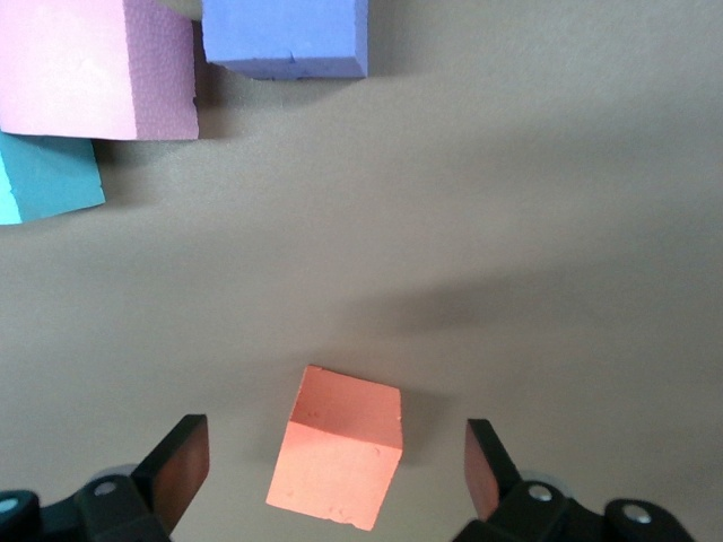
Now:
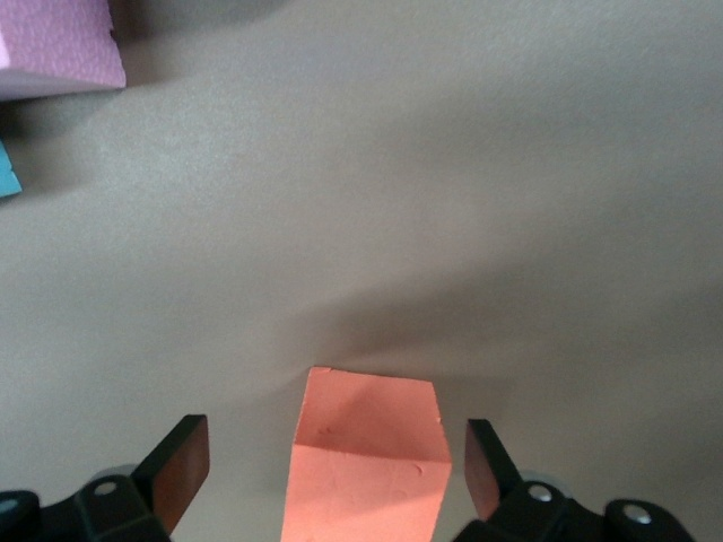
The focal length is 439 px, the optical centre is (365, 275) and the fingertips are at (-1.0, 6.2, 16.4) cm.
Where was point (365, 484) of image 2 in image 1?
[337, 457]
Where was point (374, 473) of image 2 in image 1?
[345, 450]
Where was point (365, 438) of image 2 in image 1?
[342, 424]
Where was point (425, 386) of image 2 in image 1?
[393, 391]
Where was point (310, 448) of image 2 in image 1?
[300, 426]
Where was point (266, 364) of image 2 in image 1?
[271, 357]
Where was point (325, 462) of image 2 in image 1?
[310, 437]
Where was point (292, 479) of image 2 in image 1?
[283, 447]
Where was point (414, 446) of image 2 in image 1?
[377, 434]
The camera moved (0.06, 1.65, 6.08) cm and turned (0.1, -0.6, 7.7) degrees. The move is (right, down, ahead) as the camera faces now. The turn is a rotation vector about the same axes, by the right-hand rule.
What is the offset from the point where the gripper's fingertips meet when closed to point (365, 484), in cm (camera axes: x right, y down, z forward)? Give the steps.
Same point in image 1: (337, 457)
Lens distortion: small
With the camera's turn undone = (337, 457) rotated by (-0.1, 0.6, -7.7) degrees = (366, 460)
Parallax in y = 460 - 484 = -24 px
Pixels from centre = 460 - 275 = 185 px
Depth = (focal length * move down - pixels from centre * move ahead) / parallax = (439 * 1.65 - 185 * 6.08) / (-24) = (724.35 - 1124.8) / (-24) = -400.45 / (-24) = 16.7 cm
Right of the camera = (x - centre x) * depth / focal length = (365 - 365) * 16.7 / 439 = 0.0 cm
Down from the camera = (y - centre y) * depth / focal length = (484 - 275) * 16.7 / 439 = 8.0 cm
Offset = (right, down, depth) - fingertips = (0.0, 8.0, 16.7) - (-1.0, 6.2, 16.4) = (1.0, 1.8, 0.3) cm
Between the fingers? maybe
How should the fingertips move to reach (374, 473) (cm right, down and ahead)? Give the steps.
Same point in image 1: (345, 450)
Lens distortion: small
With the camera's turn undone = (345, 450) rotated by (-0.1, 0.6, -7.7) degrees = (373, 452)
Parallax in y = 452 - 473 = -21 px
Pixels from centre = 452 - 275 = 177 px
Depth = (focal length * move down - pixels from centre * move ahead) / parallax = (439 * 1.65 - 177 * 6.08) / (-21) = (724.35 - 1076.16) / (-21) = -351.81 / (-21) = 16.8 cm
Right of the camera = (x - centre x) * depth / focal length = (374 - 365) * 16.8 / 439 = 0.3 cm
Down from the camera = (y - centre y) * depth / focal length = (473 - 275) * 16.8 / 439 = 7.6 cm
Offset = (right, down, depth) - fingertips = (0.3, 7.6, 16.8) - (-1.0, 6.2, 16.4) = (1.3, 1.4, 0.4) cm
Between the fingers? maybe
